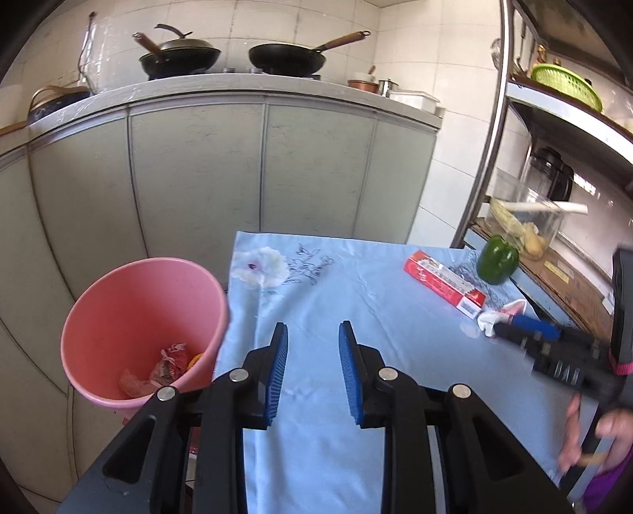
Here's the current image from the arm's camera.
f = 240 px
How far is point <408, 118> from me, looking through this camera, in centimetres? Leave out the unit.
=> 79
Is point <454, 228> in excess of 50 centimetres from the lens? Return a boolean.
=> True
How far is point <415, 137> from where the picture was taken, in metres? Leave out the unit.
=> 0.86
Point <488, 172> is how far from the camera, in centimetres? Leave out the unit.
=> 43
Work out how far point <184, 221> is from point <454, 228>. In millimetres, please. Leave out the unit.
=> 1070
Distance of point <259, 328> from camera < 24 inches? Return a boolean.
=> True
